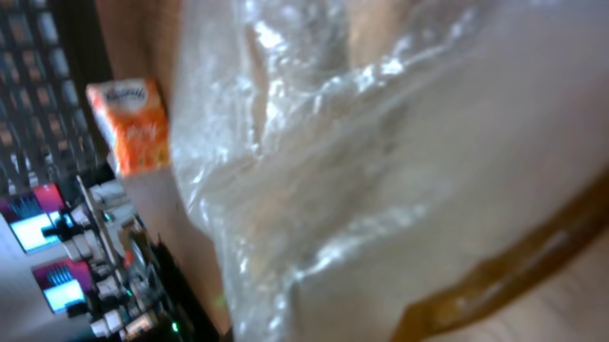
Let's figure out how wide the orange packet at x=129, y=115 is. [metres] 0.052 metres
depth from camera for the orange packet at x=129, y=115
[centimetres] 24.6 centimetres
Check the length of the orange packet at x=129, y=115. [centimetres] 7.4 centimetres
